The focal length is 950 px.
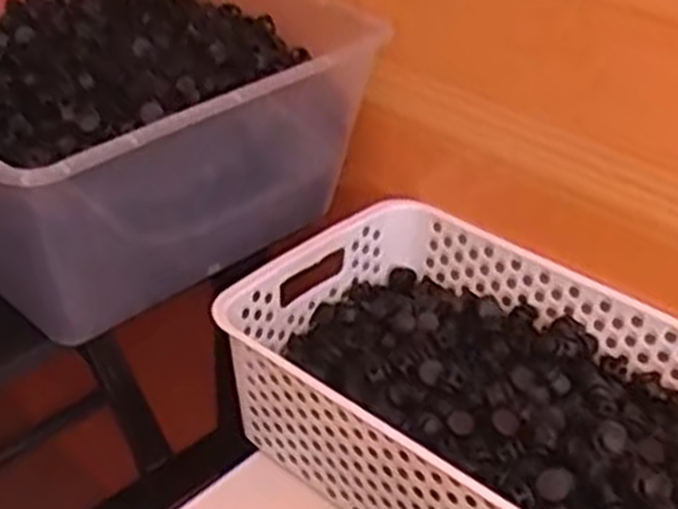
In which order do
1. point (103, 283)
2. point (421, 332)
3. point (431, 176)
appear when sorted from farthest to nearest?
point (431, 176)
point (421, 332)
point (103, 283)

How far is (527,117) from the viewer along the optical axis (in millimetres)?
659

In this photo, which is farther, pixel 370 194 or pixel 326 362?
pixel 370 194

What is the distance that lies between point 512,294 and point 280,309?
0.165 m

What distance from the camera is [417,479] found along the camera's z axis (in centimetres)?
52.7

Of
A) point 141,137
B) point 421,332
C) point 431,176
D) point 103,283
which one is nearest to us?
point 141,137

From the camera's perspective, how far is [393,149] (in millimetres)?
729

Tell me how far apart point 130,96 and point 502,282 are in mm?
295

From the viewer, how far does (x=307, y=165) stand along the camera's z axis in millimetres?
671

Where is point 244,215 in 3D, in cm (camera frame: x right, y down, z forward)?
(-6.6, -2.7, 66.1)

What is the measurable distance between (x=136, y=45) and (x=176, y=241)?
186 mm

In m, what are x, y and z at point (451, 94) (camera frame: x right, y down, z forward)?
(0.078, -0.112, 0.689)

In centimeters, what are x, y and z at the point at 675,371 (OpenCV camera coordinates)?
(21.3, 7.5, 62.0)

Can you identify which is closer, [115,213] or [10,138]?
[115,213]

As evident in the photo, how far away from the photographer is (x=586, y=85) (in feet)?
2.014

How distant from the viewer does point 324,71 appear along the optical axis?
60.7 centimetres

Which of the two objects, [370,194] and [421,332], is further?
[370,194]

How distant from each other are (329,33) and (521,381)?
0.294m

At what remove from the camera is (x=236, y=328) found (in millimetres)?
611

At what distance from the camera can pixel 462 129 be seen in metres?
0.700

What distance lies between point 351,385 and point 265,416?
63 millimetres

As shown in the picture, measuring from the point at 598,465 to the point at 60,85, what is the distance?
1.478 feet

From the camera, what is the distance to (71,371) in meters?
0.737
